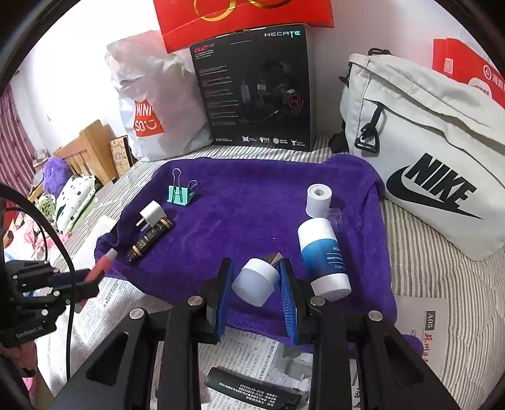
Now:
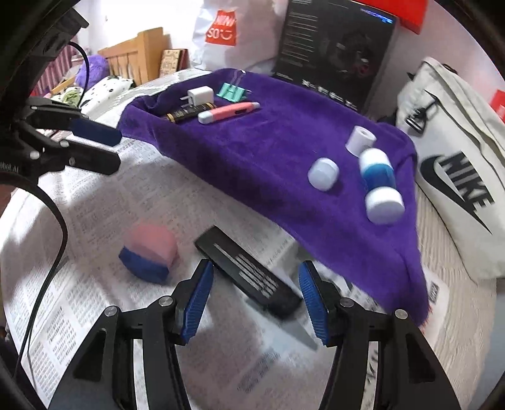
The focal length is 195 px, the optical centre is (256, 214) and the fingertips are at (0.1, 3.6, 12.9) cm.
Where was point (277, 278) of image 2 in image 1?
[275, 390]
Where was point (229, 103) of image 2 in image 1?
[180, 208]
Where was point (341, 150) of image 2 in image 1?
[301, 219]
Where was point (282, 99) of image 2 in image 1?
[229, 178]
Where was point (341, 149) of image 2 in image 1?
[301, 217]
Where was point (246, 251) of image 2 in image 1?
[244, 377]
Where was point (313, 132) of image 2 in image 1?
[269, 209]
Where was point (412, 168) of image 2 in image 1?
[379, 196]
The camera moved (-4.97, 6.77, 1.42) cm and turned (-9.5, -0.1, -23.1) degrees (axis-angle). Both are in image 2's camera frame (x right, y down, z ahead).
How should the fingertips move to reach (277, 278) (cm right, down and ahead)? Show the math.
In image 1: (275, 390)
Lens distortion: too large to triangulate
Depth by eye ≈ 11.7 cm
Right of the camera ≈ 1.3 cm
Down from the camera ≈ 4.0 cm
Offset = (right, down, depth) − fingertips = (1.3, 4.0, 11.7) − (0.1, 3.6, 12.9) = (1.2, 0.4, -1.2) cm
Between the fingers? yes
